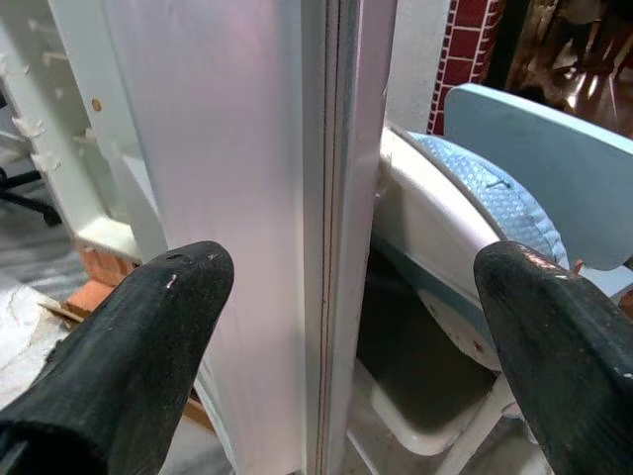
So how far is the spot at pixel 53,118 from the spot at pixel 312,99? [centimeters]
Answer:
86.9 centimeters
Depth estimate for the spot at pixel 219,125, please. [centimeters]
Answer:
20.8 centimeters
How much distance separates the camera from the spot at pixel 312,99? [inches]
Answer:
7.9 inches
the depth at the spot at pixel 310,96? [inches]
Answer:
7.9 inches
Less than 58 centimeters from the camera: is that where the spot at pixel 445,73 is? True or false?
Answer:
false
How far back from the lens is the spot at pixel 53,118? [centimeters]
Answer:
84.7 centimeters
